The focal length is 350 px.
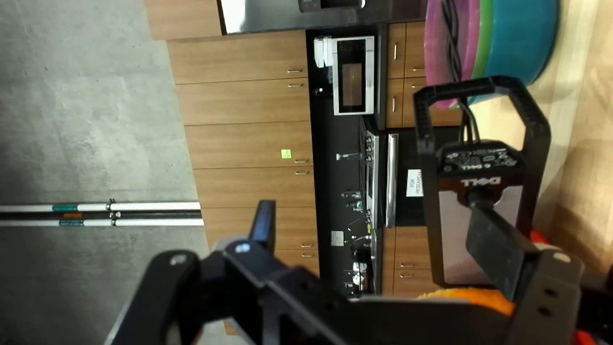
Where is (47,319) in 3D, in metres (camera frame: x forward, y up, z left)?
(3.760, -1.573, 2.773)

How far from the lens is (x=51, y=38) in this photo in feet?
8.868

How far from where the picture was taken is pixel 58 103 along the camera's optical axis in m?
2.887

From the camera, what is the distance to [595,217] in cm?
21.5

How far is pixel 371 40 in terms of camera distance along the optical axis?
6.848ft

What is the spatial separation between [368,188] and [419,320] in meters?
2.378

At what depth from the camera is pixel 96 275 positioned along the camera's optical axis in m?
3.477

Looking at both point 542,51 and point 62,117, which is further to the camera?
point 62,117

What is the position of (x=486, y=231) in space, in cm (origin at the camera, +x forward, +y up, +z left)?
(14.3, -2.4, -7.3)

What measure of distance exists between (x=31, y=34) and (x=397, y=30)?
2.746 m

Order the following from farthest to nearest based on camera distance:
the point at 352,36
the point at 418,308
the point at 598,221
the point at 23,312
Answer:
the point at 23,312, the point at 352,36, the point at 598,221, the point at 418,308

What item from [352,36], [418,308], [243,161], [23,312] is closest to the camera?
[418,308]

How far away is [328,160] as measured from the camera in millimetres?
2600

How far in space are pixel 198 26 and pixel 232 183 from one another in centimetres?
111.9

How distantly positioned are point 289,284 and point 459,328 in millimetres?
43

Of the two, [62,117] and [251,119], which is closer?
[251,119]

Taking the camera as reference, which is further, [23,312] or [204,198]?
[23,312]

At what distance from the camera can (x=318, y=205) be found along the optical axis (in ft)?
9.008

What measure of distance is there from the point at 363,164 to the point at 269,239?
7.840 ft

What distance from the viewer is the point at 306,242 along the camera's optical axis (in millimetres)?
2796

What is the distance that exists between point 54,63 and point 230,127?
1557mm

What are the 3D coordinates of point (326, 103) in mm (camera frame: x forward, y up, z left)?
(2452, 481, -139)

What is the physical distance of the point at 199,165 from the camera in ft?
8.755
